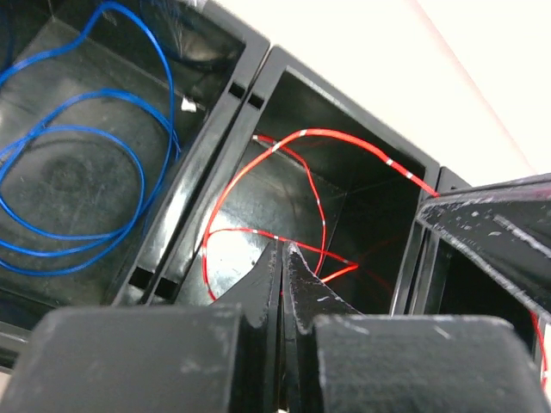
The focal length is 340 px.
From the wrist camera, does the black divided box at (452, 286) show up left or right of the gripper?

From what I can see, right.

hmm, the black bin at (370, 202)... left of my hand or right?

Should be right.

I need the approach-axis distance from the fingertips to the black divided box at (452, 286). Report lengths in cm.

5.2cm or so.

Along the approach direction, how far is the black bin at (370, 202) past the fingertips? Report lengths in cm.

Something like 7.0cm.

